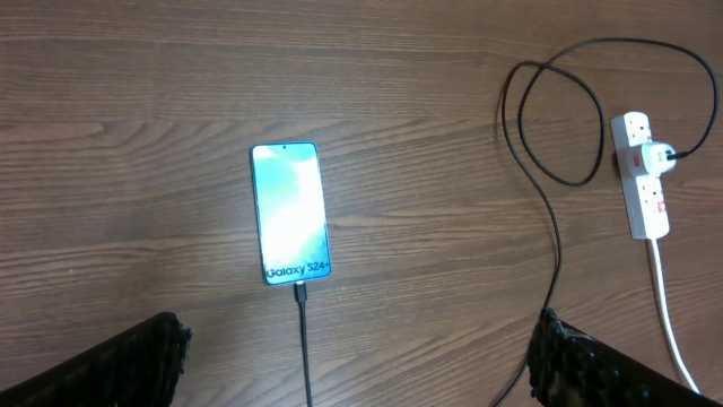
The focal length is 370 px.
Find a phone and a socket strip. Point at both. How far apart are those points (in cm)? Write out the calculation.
Phone: pixel (285, 162), depth: about 41.5 cm
Socket strip: pixel (646, 210), depth: about 58.1 cm
Gap in the image plane: about 54.5 cm
Depth gap = 58.1 - 41.5 = 16.6 cm
Straight-line distance = sqrt(gap in the image plane^2 + depth gap^2) = sqrt(54.5^2 + 16.6^2) = 57.0 cm
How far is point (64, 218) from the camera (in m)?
0.351
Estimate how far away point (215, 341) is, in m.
0.384
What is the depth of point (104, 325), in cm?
35.3
